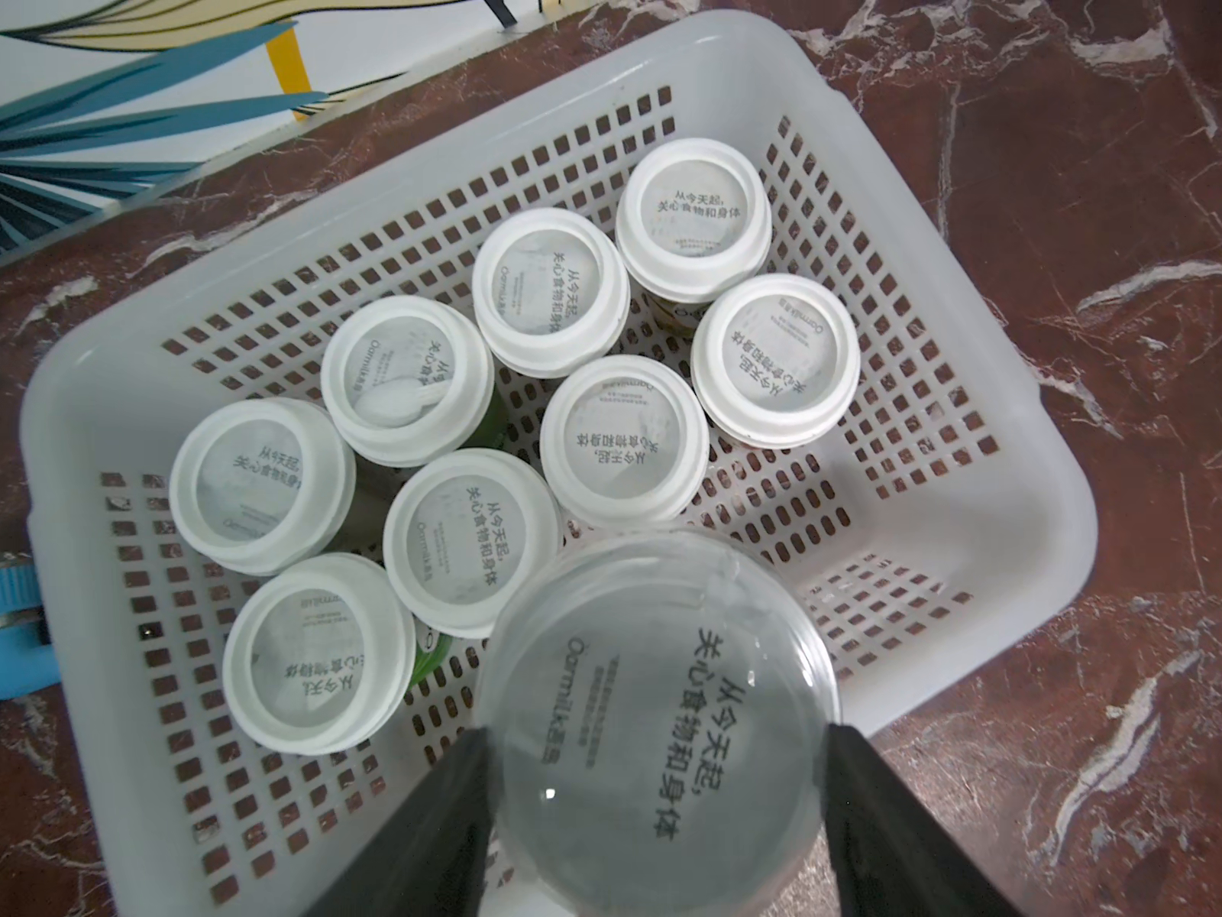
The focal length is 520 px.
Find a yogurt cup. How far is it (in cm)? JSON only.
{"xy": [623, 431], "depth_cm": 22.4}
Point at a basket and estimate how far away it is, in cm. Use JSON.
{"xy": [924, 520], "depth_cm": 24.1}
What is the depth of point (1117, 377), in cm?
29.7
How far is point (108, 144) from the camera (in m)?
0.34
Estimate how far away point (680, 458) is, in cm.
20.9
